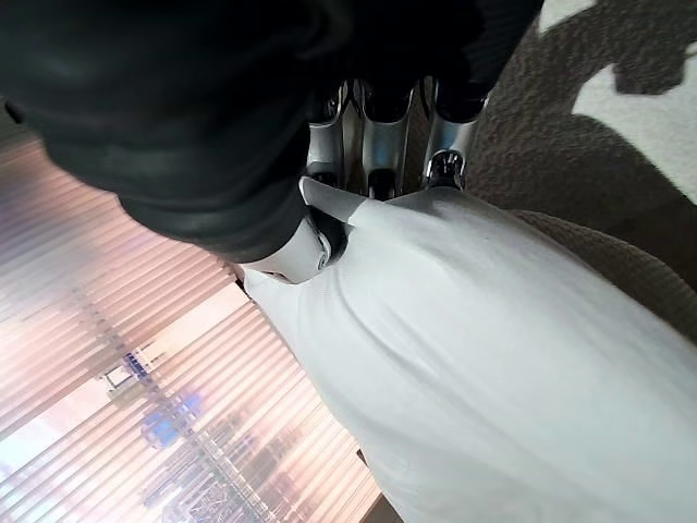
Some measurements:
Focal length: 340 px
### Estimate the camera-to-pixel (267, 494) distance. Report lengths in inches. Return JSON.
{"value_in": 40.0}

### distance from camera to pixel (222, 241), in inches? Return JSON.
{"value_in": 3.1}

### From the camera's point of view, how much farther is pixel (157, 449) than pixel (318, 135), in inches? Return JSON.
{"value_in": 31.8}

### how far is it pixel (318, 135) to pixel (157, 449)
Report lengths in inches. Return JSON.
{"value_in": 42.1}

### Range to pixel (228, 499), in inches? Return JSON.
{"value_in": 38.5}

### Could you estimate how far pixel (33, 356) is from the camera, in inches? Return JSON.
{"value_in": 34.1}

